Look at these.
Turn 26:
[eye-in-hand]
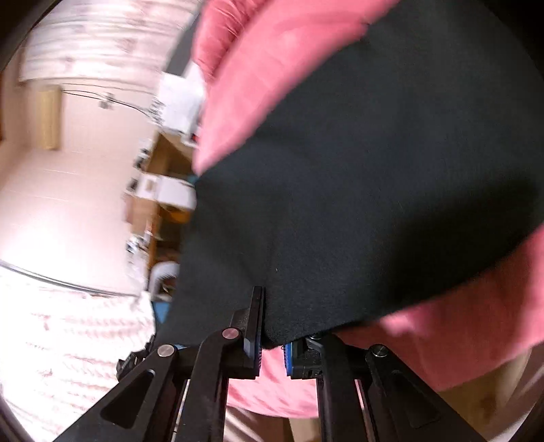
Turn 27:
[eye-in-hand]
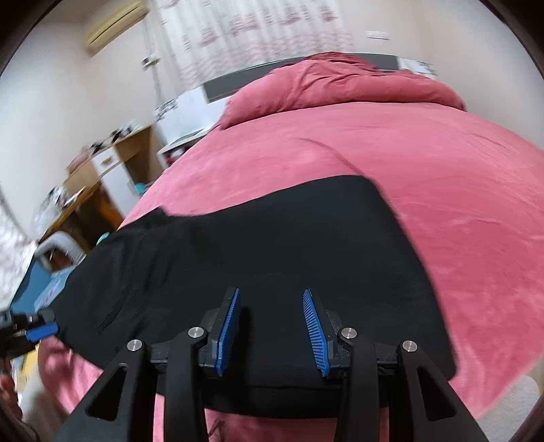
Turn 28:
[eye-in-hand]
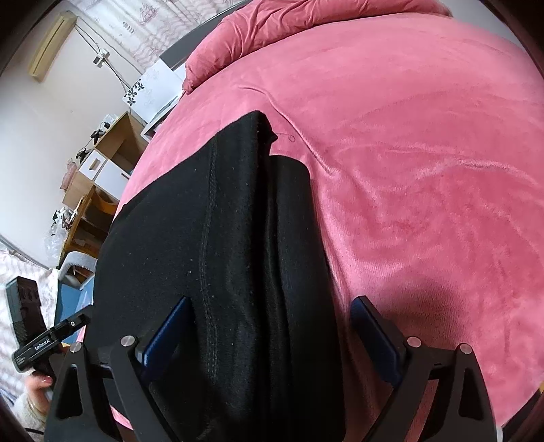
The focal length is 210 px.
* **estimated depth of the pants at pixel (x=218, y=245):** 5.0in.
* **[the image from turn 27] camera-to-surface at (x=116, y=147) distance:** 52.4in.
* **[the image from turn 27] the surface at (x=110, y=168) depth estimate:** 46.2in.
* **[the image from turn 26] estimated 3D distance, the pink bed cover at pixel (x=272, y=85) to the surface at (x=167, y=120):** 76.7in.
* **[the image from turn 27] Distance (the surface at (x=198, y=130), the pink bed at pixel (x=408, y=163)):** 74.1in.
